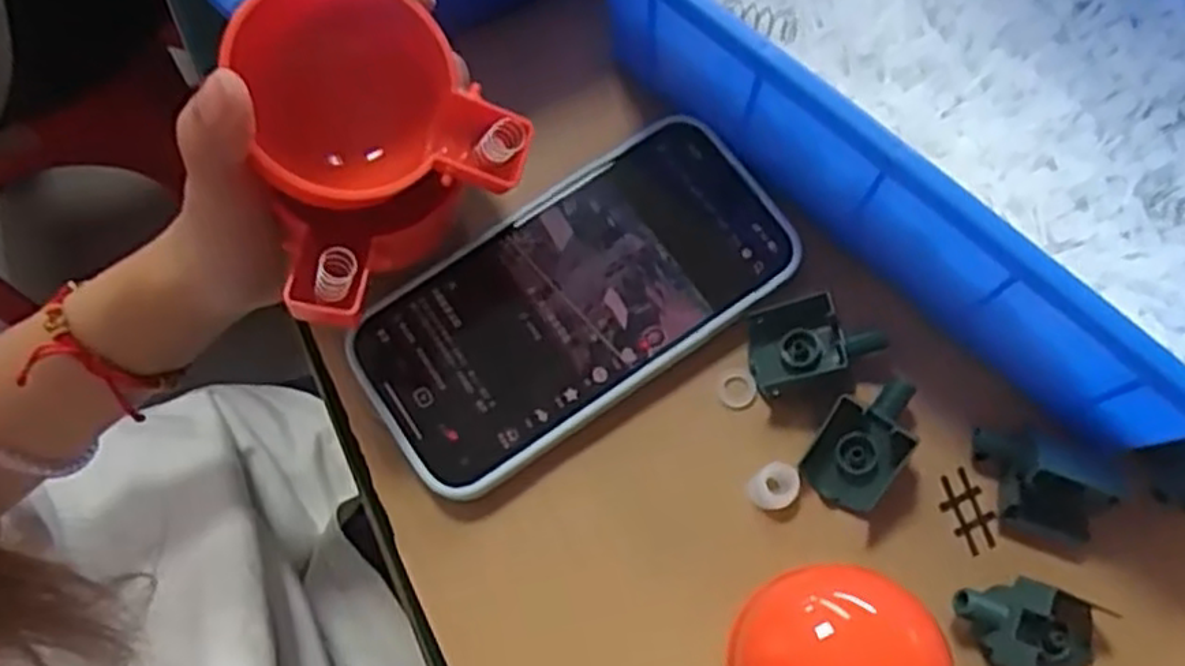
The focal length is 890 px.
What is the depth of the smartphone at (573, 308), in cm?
30.4
